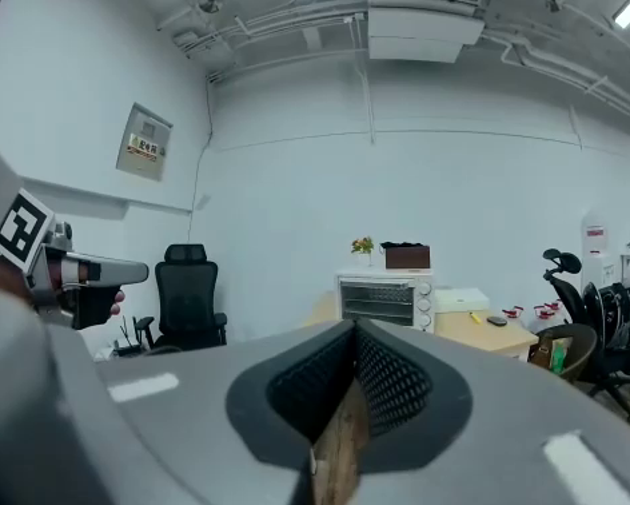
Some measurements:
The camera is separated from the spot at pixel (426, 233) by 150 centimetres.
A straight line from the spot at pixel (437, 322) to the spot at pixel (469, 279) would be 91 centimetres long.
Seen from the camera, the spot at pixel (421, 127) lies at a depth of 146 centimetres.
The photo places the spot at pixel (469, 279) at a depth of 141 centimetres.
